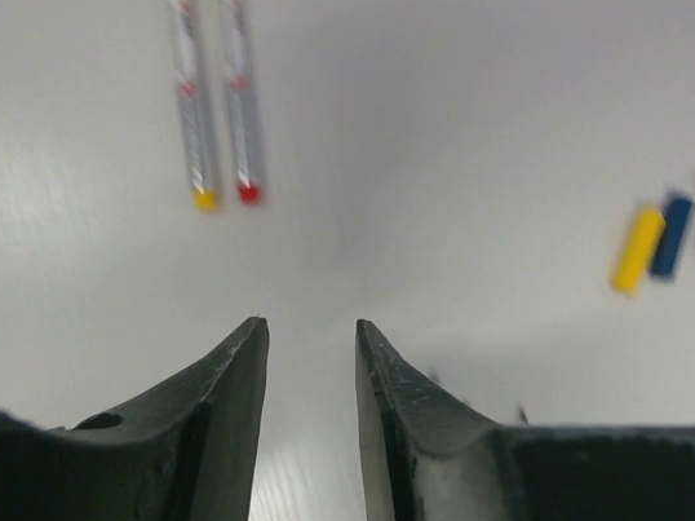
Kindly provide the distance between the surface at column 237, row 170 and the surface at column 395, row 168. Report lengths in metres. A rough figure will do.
0.07m
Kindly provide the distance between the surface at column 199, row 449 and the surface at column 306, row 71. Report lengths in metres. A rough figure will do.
0.20m
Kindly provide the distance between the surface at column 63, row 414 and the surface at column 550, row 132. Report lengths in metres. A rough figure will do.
0.26m
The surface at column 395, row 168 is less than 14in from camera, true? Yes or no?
yes
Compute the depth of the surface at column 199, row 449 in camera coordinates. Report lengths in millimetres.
70mm
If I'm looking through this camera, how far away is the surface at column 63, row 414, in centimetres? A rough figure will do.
22cm
